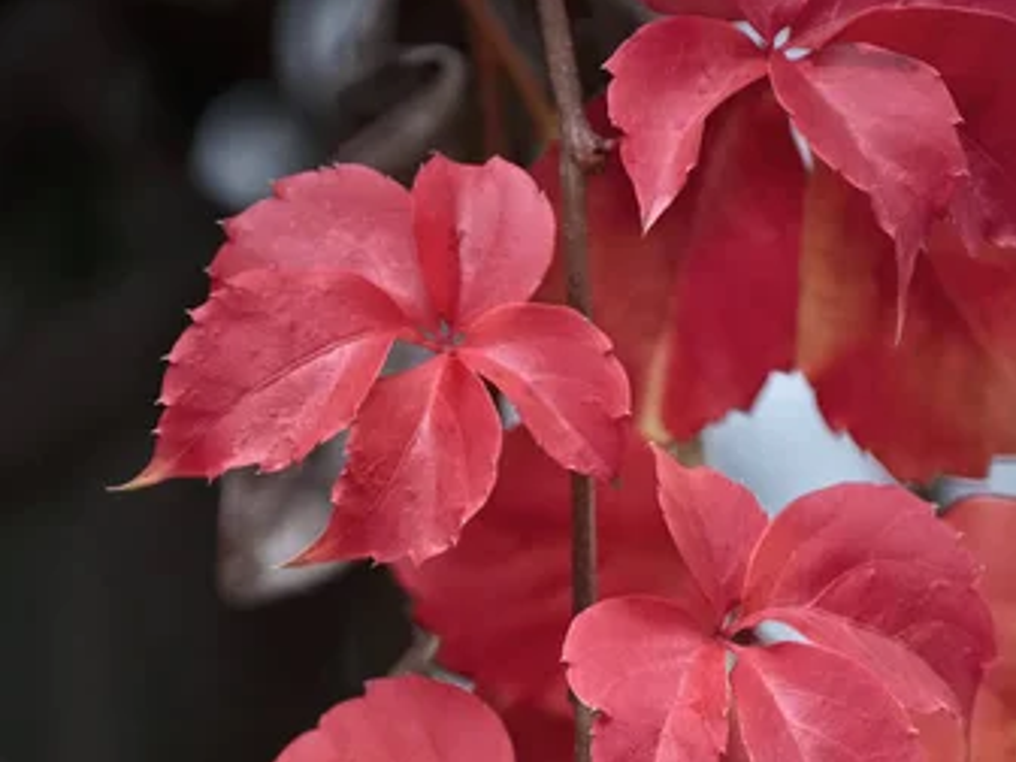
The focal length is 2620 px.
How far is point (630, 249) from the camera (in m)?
0.56
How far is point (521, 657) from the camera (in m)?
0.57
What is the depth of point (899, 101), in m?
0.51
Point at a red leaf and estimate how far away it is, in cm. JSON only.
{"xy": [343, 340], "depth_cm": 50.9}
